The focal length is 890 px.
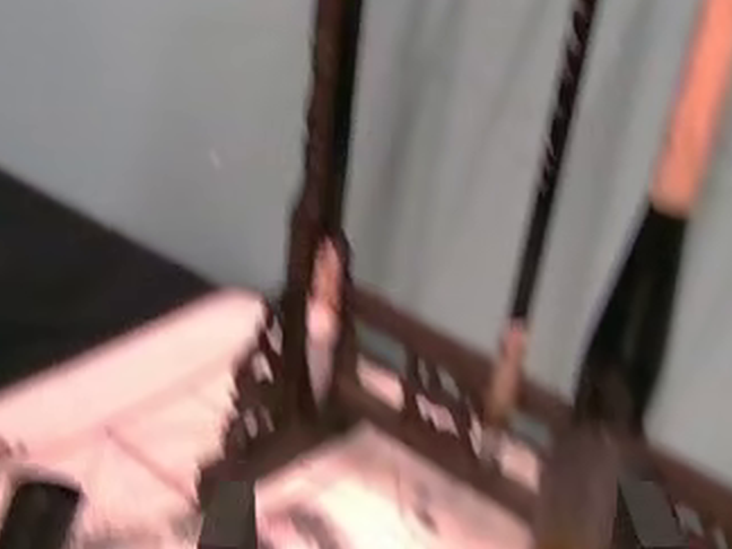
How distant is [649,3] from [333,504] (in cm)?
29.2

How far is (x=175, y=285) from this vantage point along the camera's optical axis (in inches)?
24.04

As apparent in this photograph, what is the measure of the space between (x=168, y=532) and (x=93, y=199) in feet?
1.095

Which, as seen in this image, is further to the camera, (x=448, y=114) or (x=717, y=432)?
(x=448, y=114)

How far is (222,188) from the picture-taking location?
60.0 centimetres

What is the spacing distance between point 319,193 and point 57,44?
348 mm

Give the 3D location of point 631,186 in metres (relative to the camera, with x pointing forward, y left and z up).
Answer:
(0.398, -0.120, 0.040)

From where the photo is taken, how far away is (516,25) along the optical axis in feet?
1.344

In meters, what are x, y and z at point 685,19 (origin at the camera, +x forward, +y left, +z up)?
(0.357, -0.132, 0.105)

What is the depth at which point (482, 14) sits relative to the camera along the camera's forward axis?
16.47 inches

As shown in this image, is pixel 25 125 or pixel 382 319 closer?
pixel 382 319

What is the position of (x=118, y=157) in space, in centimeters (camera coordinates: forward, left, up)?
(66.4, 18.4, 8.8)

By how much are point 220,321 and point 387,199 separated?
150mm

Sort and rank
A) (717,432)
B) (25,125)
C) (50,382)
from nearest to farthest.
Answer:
1. (717,432)
2. (50,382)
3. (25,125)

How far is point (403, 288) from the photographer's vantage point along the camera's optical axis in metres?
0.524

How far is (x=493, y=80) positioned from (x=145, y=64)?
274mm

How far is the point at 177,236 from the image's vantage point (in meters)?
0.657

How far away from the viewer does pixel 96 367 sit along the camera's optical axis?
54.6 centimetres

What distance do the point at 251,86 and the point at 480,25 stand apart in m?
0.173

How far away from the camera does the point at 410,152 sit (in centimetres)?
48.0

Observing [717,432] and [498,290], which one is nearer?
[717,432]

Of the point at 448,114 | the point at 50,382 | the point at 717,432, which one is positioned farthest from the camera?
the point at 50,382

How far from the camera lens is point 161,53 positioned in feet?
1.906
